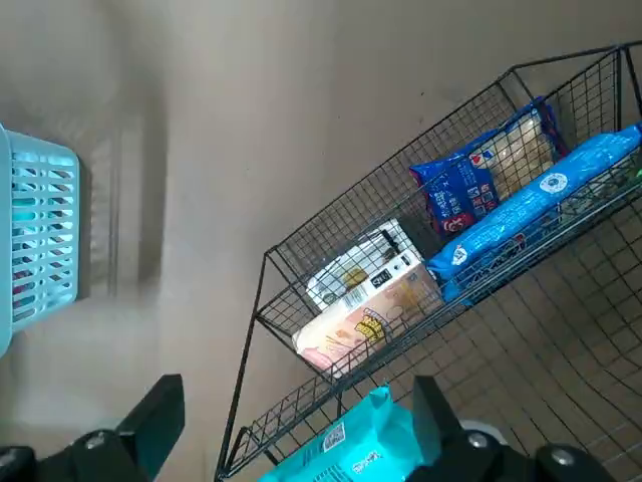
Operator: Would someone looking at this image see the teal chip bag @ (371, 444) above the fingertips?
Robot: no
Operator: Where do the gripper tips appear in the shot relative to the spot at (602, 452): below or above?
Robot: above
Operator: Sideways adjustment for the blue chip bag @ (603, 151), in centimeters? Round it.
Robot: right: 26 cm
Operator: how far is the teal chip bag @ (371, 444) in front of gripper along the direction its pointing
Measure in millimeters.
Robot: 48 mm
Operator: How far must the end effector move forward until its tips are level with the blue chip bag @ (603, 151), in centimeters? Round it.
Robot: 21 cm
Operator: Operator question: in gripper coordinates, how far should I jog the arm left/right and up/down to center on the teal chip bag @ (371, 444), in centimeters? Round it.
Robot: right: 4 cm, down: 6 cm
